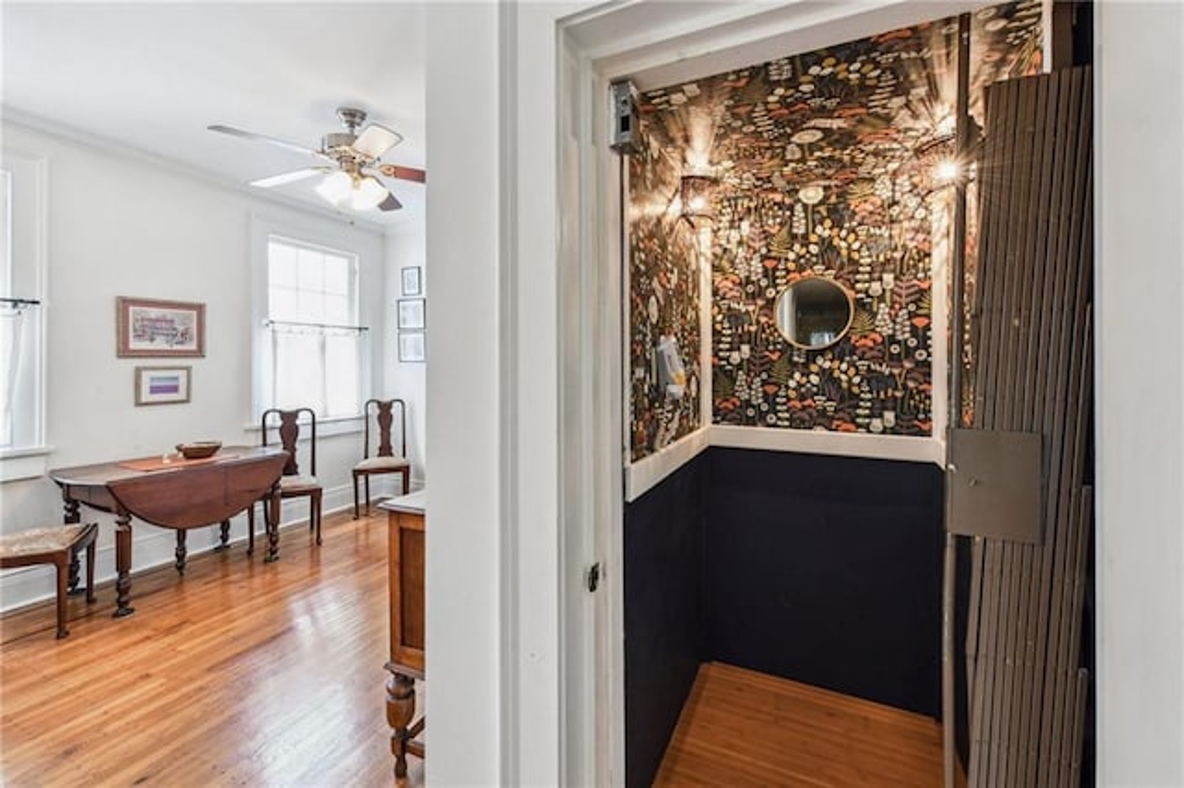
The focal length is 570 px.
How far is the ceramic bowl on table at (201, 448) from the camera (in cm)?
345.1
